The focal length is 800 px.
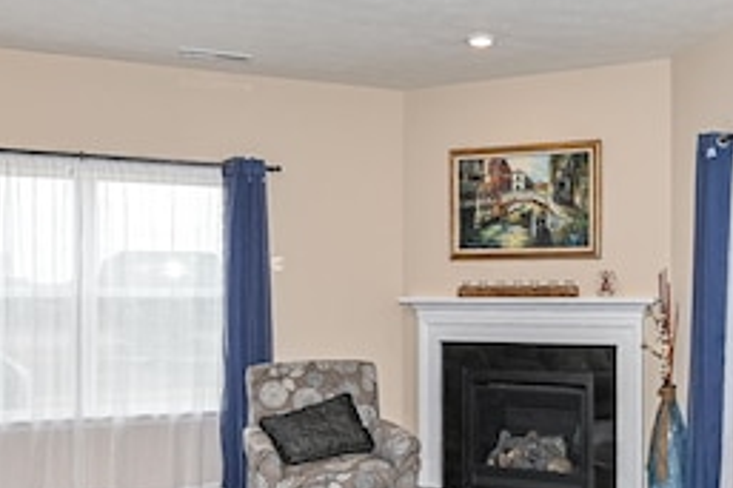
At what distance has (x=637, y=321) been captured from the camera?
4643 millimetres

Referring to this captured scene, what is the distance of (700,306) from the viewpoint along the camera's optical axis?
4.27 m

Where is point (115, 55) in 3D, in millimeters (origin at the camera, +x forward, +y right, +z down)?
(5236, -1461, -1121)

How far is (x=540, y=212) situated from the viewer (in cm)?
517

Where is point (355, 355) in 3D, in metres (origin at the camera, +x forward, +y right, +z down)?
(5.70, -0.04, 0.80)

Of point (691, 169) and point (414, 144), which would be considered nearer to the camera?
point (691, 169)

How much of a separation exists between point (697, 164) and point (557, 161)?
3.23 feet

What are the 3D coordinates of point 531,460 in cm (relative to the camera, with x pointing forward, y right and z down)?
(506, 110, 142)

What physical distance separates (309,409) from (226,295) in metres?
1.24

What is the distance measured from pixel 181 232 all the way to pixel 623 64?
3.02 m

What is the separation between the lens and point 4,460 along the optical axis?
200 inches

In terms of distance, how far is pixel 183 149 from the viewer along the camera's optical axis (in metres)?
5.47

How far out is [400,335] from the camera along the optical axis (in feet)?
19.0

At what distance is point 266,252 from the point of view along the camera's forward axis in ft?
17.7

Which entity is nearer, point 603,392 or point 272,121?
point 603,392

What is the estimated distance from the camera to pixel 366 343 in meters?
5.72

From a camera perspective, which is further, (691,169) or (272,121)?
(272,121)

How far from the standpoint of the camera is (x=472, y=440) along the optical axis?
511 cm

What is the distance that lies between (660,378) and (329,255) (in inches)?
94.1

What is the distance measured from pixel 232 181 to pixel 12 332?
1.56 meters

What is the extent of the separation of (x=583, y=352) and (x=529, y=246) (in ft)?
2.68
